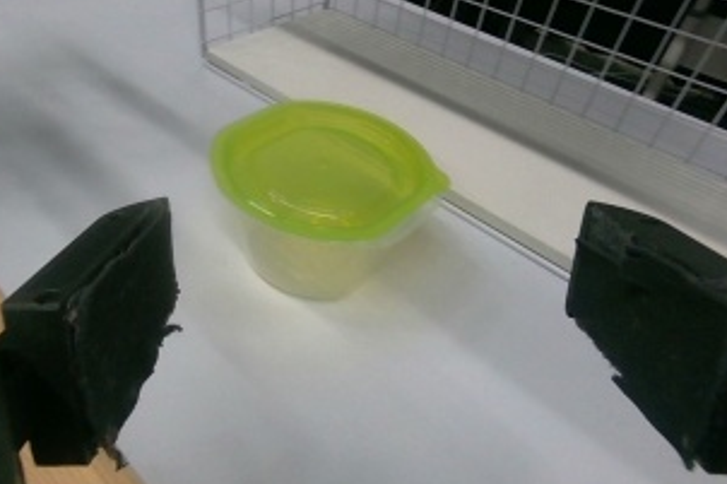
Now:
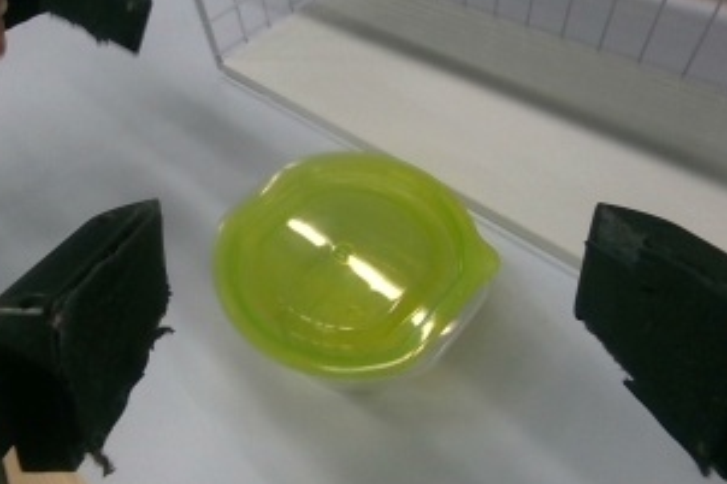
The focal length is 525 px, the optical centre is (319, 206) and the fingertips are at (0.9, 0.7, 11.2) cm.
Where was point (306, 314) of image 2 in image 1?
[290, 203]
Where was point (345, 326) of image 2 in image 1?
[323, 213]
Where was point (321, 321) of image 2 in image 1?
[302, 208]
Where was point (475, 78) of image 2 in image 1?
[425, 95]
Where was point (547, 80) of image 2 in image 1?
[481, 105]
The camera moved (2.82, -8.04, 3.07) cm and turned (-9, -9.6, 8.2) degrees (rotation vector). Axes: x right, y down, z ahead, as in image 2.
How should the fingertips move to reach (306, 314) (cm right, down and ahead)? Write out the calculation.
Match in image 1: (290, 203)
Lens distortion: small
With the camera's turn undone = (290, 203) rotated by (9, 9.6, -8.2) degrees = (372, 118)
Shift in y = 118 - 314 = -196 px
Pixels from centre = 118 - 206 = -88 px
Depth = (focal length * move down - pixels from centre * move ahead) / shift = (525 * (-8.04) - (-88) * 3.07) / (-196) = (-4221 - (-270.16)) / (-196) = -3950.84 / (-196) = 20.2 cm
Right of the camera = (x - centre x) * depth / focal length = (306 - 319) * 20.2 / 525 = -0.5 cm
Down from the camera = (y - centre y) * depth / focal length = (314 - 206) * 20.2 / 525 = 4.2 cm
Offset = (right, down, depth) - fingertips = (-0.5, 4.2, 20.2) - (0.9, 0.7, 11.2) = (-1.4, 3.5, 9.0) cm
If I closed now, would that point be between the fingertips? no
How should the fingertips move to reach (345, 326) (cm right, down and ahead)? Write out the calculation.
Match in image 1: (323, 213)
Lens distortion: small
With the camera's turn undone = (323, 213) rotated by (9, 9.6, -8.2) degrees = (407, 122)
Shift in y = 122 - 326 = -204 px
Pixels from centre = 122 - 206 = -84 px
Depth = (focal length * move down - pixels from centre * move ahead) / shift = (525 * (-8.04) - (-84) * 3.07) / (-204) = (-4221 - (-257.88)) / (-204) = -3963.12 / (-204) = 19.4 cm
Right of the camera = (x - centre x) * depth / focal length = (345 - 319) * 19.4 / 525 = 1.0 cm
Down from the camera = (y - centre y) * depth / focal length = (326 - 206) * 19.4 / 525 = 4.4 cm
Offset = (right, down, depth) - fingertips = (1.0, 4.4, 19.4) - (0.9, 0.7, 11.2) = (0.1, 3.7, 8.2) cm
If I closed now, would that point be between the fingertips? no
